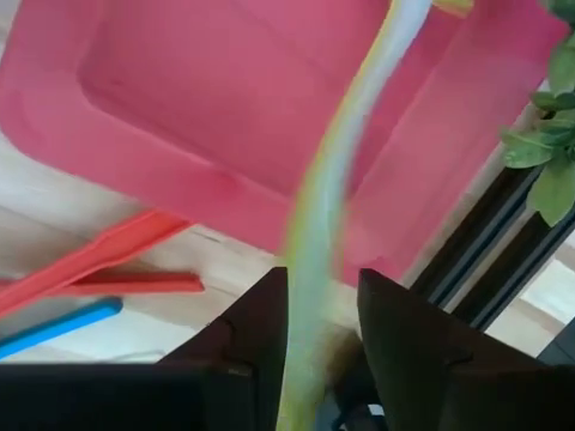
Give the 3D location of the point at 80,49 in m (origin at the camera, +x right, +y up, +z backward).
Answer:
(-0.094, 0.076, -0.176)

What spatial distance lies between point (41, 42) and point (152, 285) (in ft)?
0.458

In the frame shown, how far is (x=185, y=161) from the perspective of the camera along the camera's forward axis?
8.32 inches

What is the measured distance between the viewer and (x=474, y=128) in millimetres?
248

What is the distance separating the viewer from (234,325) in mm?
71

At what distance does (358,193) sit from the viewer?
253mm

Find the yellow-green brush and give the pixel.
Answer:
(340, 180)

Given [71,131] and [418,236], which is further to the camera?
[418,236]

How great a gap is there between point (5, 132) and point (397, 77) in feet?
0.682

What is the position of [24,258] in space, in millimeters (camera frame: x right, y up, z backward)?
(-146, -24, -215)

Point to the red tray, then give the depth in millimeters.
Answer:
[156,109], 196 millimeters

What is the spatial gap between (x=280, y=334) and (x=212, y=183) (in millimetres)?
149

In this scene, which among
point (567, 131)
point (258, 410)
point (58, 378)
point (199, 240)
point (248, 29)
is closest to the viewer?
point (58, 378)

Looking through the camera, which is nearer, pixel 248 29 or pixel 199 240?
pixel 248 29

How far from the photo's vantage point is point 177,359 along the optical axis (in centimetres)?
5.9

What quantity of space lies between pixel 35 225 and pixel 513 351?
8.96 inches

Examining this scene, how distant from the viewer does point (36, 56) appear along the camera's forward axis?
0.173 metres

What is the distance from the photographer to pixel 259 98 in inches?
8.14

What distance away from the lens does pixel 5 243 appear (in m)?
0.209
